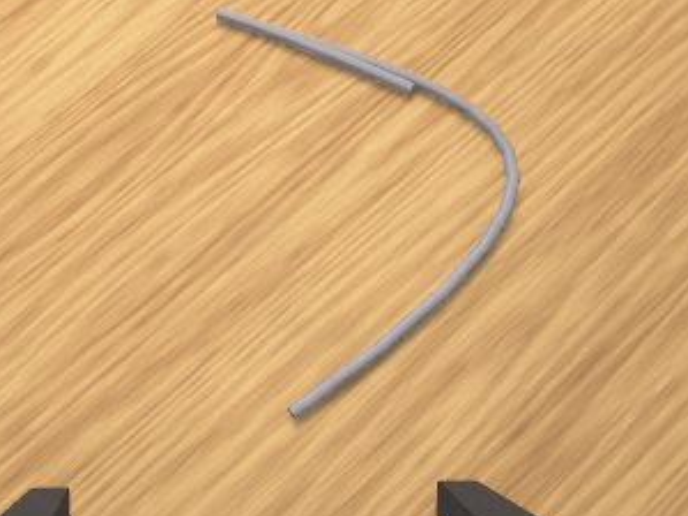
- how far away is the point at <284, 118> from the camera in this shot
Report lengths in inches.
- about 11 in
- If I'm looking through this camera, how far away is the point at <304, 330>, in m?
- about 0.25 m
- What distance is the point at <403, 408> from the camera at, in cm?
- about 24 cm
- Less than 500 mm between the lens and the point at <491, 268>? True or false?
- true
